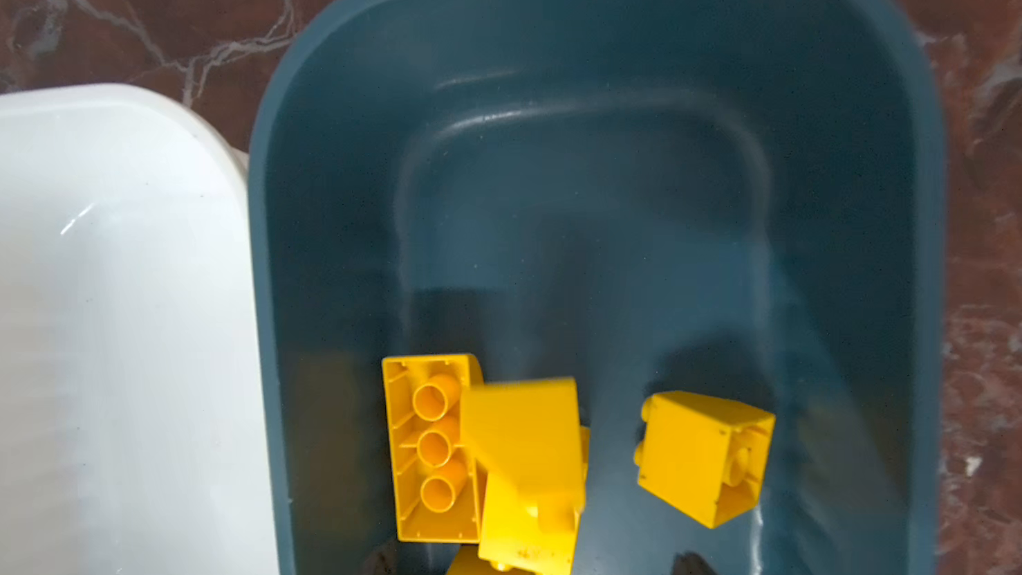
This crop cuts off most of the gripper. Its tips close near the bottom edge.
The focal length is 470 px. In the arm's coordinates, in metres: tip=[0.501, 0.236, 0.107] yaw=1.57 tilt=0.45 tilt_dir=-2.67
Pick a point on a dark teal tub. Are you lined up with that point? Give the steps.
Dark teal tub: pixel (596, 31)
Going straight down, the gripper lands at: (554, 469)
Gap right in the picture ≈ 0.011 m
Gap up in the picture ≈ 0.118 m
Picture right, in the arm's axes = (cos(yaw), sin(yaw)) = (cos(1.57), sin(1.57)) = (0.001, 1.000)
Picture up, in the arm's axes = (-sin(yaw), cos(yaw)) = (-1.000, 0.001)
Move = gap right * picture right + gap up * picture up = 0.011 * (0.001, 1.000) + 0.118 * (-1.000, 0.001) = (-0.118, 0.011) m
Target = tip + move = (0.501, 0.236) + (-0.118, 0.011) = (0.383, 0.247) m
Length of the move = sqrt((-0.118)^2 + 0.011^2) = 0.119 m
Lined up (within 0.02 m)? 0.119 >= 0.02, so no
